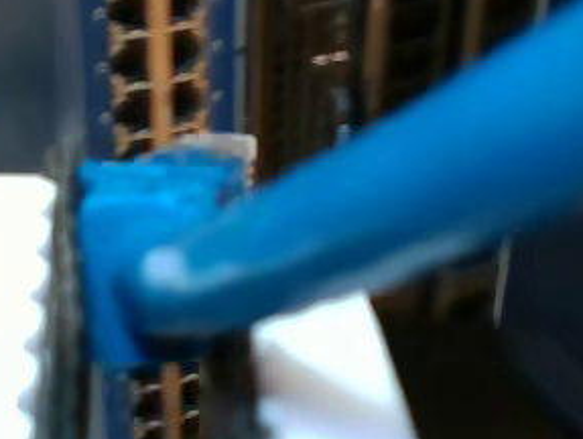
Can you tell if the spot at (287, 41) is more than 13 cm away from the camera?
Yes

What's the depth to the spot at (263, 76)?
33.3 cm

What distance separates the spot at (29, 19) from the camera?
34.3 cm

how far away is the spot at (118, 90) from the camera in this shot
32.2 cm

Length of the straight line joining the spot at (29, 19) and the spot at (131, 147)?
4.9 cm

